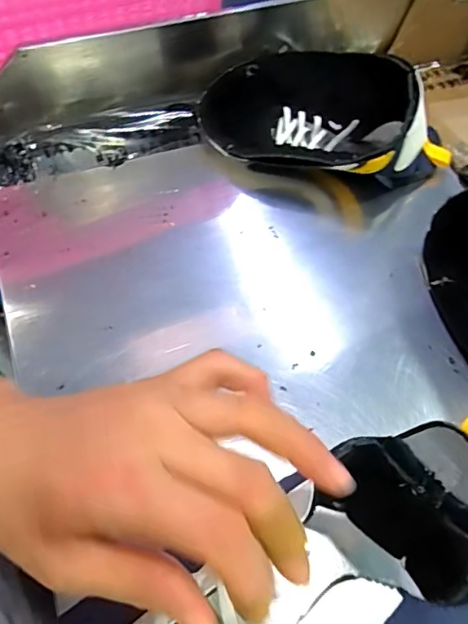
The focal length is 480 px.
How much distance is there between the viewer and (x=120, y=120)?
0.548 meters

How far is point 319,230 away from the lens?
0.495m

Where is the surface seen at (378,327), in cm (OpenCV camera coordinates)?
(13.1, 1.4, 43.8)

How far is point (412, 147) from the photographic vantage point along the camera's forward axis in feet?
1.627

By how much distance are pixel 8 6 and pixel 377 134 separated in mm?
402

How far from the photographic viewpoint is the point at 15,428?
0.200 meters

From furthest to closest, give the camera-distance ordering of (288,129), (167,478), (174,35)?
(288,129), (174,35), (167,478)

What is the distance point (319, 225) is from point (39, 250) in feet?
0.914

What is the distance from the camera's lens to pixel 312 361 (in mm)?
413

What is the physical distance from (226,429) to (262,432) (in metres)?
0.014

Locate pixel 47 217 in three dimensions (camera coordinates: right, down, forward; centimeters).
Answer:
(-18.8, -9.6, 48.7)

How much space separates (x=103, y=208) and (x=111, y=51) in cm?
15.7

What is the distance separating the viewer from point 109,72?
1.674 feet

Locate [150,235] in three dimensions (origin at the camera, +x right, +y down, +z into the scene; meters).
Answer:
(-0.083, -0.076, 0.479)

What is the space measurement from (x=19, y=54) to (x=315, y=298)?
1.177 feet

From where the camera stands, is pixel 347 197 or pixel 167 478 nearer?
pixel 167 478

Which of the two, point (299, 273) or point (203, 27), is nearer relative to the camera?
point (299, 273)

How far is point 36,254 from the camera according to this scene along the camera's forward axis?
45.9 cm

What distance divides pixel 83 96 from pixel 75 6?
0.272 ft

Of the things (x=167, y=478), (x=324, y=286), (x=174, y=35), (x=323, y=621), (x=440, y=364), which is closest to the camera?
(x=167, y=478)

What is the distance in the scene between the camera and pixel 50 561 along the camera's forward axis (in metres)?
0.173

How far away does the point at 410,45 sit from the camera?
2.043 ft

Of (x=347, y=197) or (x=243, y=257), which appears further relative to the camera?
(x=347, y=197)
